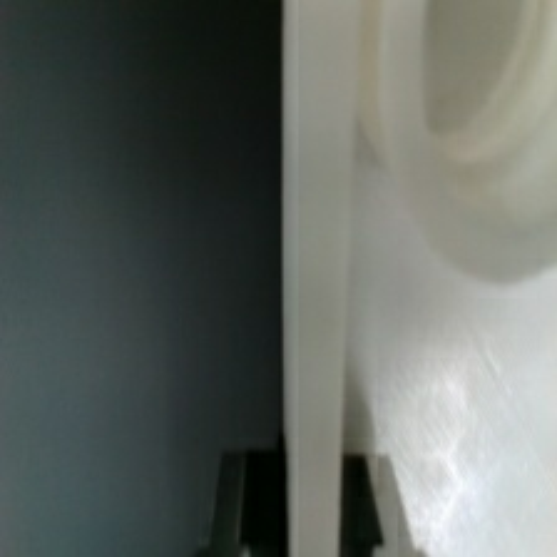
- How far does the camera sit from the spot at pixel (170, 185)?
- Approximately 0.096 metres.
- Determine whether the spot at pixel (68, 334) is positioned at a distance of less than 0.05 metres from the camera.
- No.
